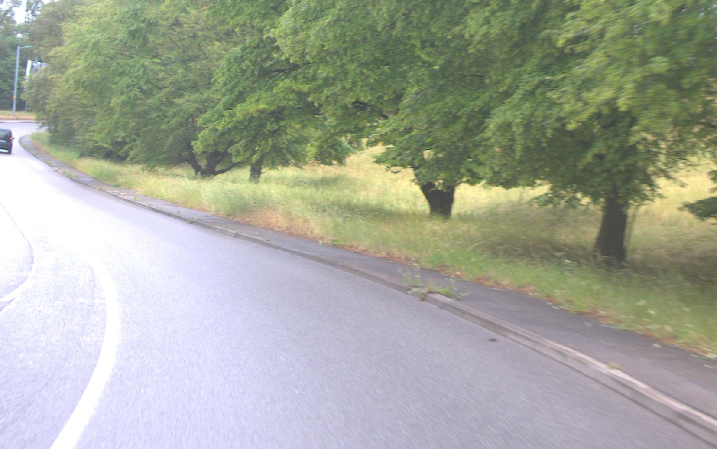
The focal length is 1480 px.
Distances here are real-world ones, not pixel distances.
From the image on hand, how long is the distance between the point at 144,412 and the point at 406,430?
1.78m

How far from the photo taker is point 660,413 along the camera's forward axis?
9910mm

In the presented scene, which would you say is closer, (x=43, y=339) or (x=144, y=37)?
(x=43, y=339)

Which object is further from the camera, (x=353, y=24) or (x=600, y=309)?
(x=353, y=24)

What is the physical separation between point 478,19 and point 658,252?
31.0ft

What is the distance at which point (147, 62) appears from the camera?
6849cm

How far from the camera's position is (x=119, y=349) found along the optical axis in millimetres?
13346

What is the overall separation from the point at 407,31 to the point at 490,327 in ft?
36.6

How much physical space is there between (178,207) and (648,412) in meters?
36.4

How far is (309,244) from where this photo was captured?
29.7m

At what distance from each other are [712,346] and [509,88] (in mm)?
11508

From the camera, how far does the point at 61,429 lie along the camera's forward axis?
919 centimetres

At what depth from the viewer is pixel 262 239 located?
3139cm

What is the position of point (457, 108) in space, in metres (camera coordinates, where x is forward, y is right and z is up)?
(24.53, 1.63, 1.90)

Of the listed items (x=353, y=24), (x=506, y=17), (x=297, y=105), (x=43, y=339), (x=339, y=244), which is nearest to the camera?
(x=43, y=339)

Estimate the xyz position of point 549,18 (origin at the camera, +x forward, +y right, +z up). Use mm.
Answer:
(22141, 2849, 3057)

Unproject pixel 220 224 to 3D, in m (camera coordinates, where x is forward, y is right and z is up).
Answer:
(36.41, -3.40, -0.02)

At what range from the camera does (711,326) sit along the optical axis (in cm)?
1334

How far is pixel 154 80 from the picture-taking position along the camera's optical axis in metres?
68.0

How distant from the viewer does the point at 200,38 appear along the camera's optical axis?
66.6 meters

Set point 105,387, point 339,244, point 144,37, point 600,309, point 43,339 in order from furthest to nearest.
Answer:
point 144,37, point 339,244, point 600,309, point 43,339, point 105,387

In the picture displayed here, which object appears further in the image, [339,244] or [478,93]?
[339,244]

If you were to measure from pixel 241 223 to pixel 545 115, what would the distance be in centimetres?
1448
